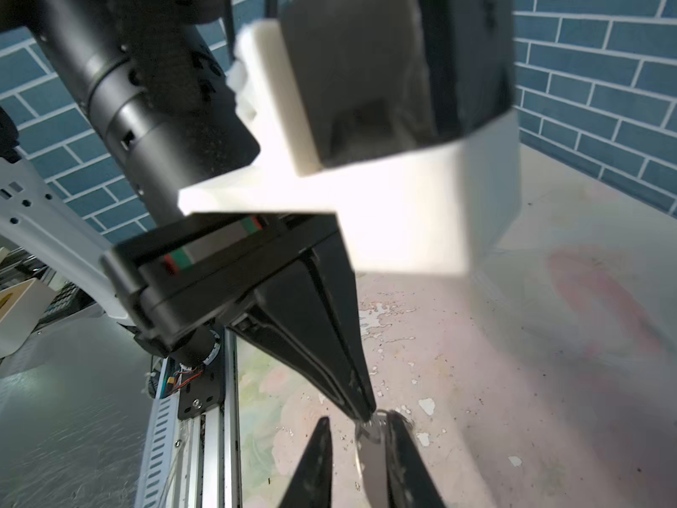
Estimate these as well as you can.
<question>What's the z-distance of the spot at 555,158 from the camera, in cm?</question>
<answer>About 60.9 centimetres from the camera.</answer>
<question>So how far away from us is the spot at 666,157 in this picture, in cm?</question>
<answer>About 41.6 centimetres from the camera.</answer>
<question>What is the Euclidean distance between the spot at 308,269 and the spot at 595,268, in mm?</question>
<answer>approx 491 millimetres</answer>
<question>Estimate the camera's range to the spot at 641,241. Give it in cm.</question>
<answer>Close to 40.0 centimetres.</answer>
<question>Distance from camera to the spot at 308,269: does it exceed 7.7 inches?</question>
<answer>No.</answer>
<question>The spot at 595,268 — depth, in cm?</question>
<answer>Somewhere near 39.6 centimetres.</answer>
